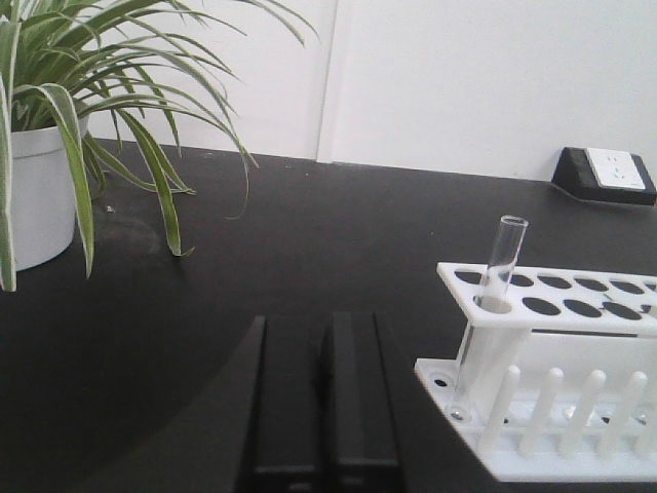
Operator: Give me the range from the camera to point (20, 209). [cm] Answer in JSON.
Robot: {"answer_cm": 41.9}
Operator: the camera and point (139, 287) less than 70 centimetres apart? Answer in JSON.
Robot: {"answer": true}
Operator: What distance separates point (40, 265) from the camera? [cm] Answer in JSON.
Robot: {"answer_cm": 46.3}
